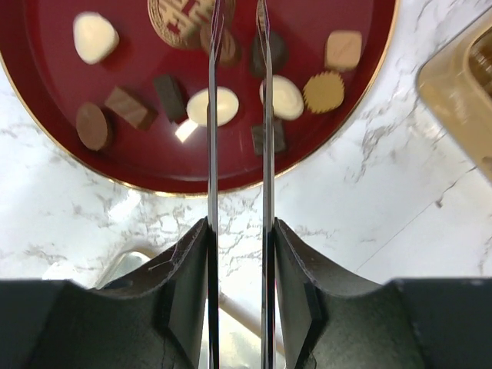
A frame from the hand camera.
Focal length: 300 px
how far is the chocolate near (124,103) off the gripper centerline, left or right? Answer in m.
left by 0.091 m
How far apart are the fingertips and the gold round emblem near (177,19)? Answer in m.
~0.183 m
How far would my fingertips travel in a straight line to get to the red dish near (51,80)? Answer in m.
~0.218 m
Please estimate how far the chocolate near (124,103) lies ahead of the gripper tips along its pointing axis. Answer in m.
~0.119 m
